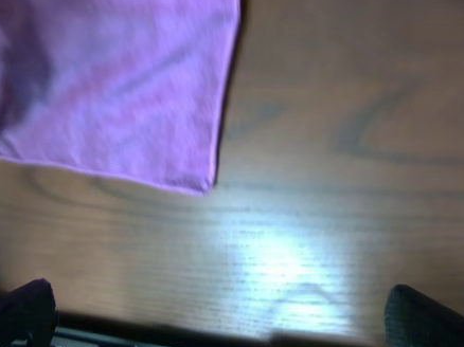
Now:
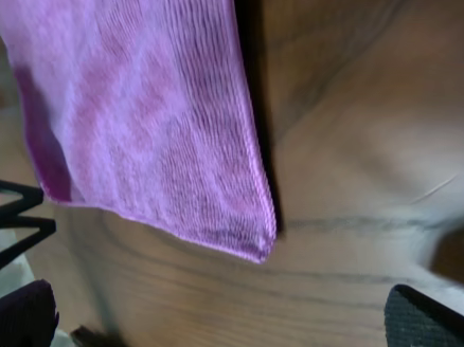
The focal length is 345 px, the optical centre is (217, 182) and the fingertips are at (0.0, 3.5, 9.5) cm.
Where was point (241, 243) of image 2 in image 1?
[191, 186]
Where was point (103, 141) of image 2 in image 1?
[80, 115]
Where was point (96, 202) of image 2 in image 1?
[40, 158]
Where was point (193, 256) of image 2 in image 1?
[132, 201]
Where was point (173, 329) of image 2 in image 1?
[85, 261]
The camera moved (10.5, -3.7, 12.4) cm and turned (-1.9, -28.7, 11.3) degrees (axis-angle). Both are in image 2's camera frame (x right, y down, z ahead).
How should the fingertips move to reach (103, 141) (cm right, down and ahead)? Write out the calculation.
In image 1: (80, 115)
Lens distortion: small
With the camera's turn undone = (80, 115) rotated by (1.9, 28.7, -11.3) degrees = (248, 118)
Shift in x = 248 - 103 = 145 px
Pixels from centre = 248 - 217 = 31 px
Depth = (focal length * move right - pixels from centre * move ahead) / shift = (345 * 10.5 - 31 * 12.4) / 145 = (3622.5 - 384.4) / 145 = 3238.1 / 145 = 22.3 cm
Right of the camera = (x - centre x) * depth / focal length = (103 - 217) * 22.3 / 345 = -7.4 cm
Down from the camera = (y - centre y) * depth / focal length = (141 - 182) * 22.3 / 345 = -2.7 cm
From the fingertips = (right, down, depth) - fingertips = (-7.4, -2.7, 22.3) - (0.0, 3.5, 9.5) = (-7.4, -6.2, 12.8) cm
Between the fingers? no
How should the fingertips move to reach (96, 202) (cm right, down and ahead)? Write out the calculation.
In image 1: (40, 158)
Lens distortion: small
With the camera's turn undone = (40, 158) rotated by (1.9, 28.7, -11.3) degrees = (223, 165)
Shift in x = 223 - 96 = 127 px
Pixels from centre = 223 - 217 = 6 px
Depth = (focal length * move right - pixels from centre * move ahead) / shift = (345 * 10.5 - 6 * 12.4) / 127 = (3622.5 - 74.4) / 127 = 3548.1 / 127 = 27.9 cm
Right of the camera = (x - centre x) * depth / focal length = (96 - 217) * 27.9 / 345 = -9.8 cm
Down from the camera = (y - centre y) * depth / focal length = (202 - 182) * 27.9 / 345 = 1.6 cm
From the fingertips = (right, down, depth) - fingertips = (-9.8, 1.6, 27.9) - (0.0, 3.5, 9.5) = (-9.8, -1.9, 18.4) cm
Between the fingers? no
